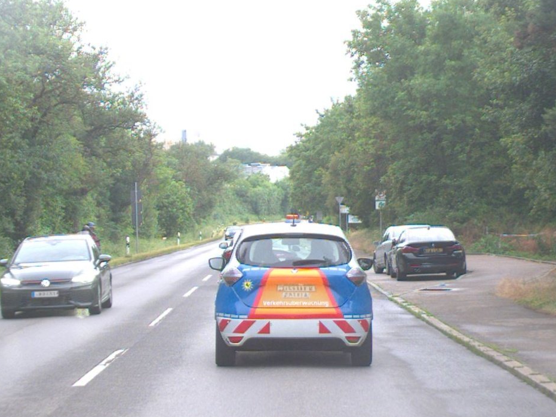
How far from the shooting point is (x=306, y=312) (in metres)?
20.9

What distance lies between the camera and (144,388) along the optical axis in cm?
1887

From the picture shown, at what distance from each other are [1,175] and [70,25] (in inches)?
451

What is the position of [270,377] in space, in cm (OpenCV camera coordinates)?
(-8, 169, 2060)

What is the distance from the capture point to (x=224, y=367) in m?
21.6

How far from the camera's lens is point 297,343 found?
20938 millimetres

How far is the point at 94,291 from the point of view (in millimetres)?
36869

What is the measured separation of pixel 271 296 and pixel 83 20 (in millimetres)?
46248

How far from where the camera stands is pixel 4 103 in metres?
57.8

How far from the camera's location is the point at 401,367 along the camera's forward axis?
21.8 m

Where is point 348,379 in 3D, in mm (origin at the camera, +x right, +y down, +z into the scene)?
(693, 1672, 20068)

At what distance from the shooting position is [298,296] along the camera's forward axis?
2099cm

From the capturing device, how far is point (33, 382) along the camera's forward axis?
20248mm

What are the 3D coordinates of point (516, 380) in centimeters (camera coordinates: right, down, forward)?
(235, 168, 2009)
